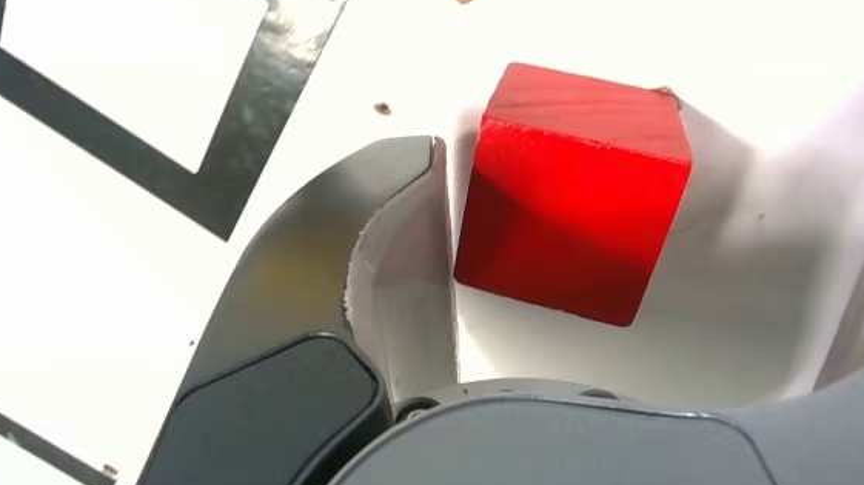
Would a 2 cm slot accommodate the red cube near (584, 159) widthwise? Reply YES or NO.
NO

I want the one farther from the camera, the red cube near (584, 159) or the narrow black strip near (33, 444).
the narrow black strip

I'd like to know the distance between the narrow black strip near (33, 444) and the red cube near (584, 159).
30.8 cm

